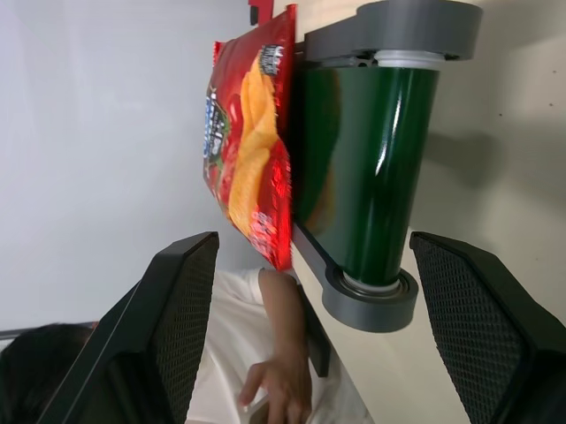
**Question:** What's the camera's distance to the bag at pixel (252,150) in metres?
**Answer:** 0.196 meters

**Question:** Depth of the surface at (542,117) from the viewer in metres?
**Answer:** 0.127 meters

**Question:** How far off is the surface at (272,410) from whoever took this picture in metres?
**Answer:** 0.489 meters

